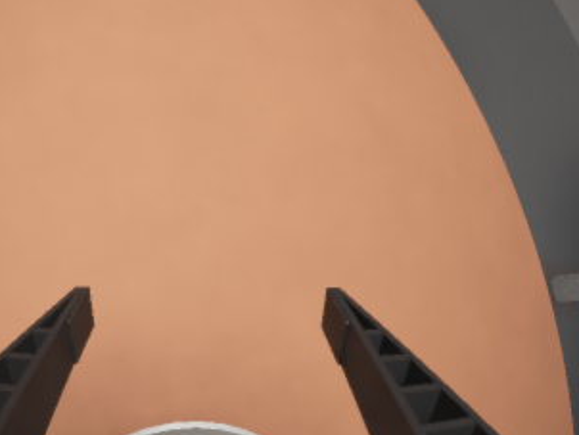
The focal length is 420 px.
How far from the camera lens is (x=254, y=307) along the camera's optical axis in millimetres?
239

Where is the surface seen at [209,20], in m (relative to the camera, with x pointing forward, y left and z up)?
(0.265, 0.050, 0.137)

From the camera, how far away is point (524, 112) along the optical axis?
7.139ft

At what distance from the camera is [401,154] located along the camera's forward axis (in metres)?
0.32

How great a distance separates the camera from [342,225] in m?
0.28

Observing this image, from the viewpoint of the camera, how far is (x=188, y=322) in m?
0.22

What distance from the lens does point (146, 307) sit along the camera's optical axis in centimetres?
21.0

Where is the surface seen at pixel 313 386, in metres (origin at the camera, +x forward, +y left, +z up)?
(0.249, -0.017, -0.104)

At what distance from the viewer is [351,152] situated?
29.7cm

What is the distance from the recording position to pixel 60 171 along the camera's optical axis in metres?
0.20

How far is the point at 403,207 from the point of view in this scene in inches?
12.26

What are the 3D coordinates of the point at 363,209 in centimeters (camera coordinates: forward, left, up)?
(29.2, -5.2, 0.6)
